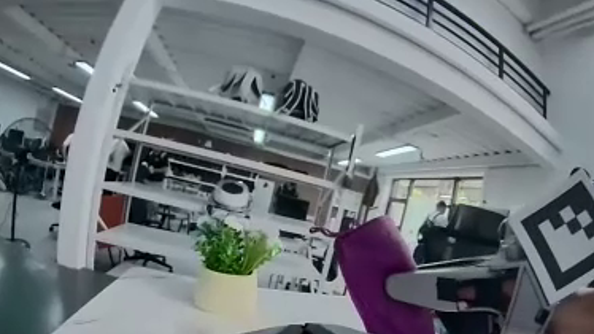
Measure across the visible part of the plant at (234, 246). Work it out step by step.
Real size ≈ 15.5 cm
Edge pixels: (196, 246), (278, 246)
Size in pixels = 278 - 196 = 82 px
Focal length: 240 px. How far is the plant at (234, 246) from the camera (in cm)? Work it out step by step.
Depth = focal length * real size / size in pixels = 240 * 15.5 / 82 = 45.4 cm
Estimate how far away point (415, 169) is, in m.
5.02
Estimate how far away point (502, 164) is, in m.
3.31
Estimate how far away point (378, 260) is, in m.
0.22
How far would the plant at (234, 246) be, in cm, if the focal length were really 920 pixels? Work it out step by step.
Depth = focal length * real size / size in pixels = 920 * 15.5 / 82 = 173.9 cm
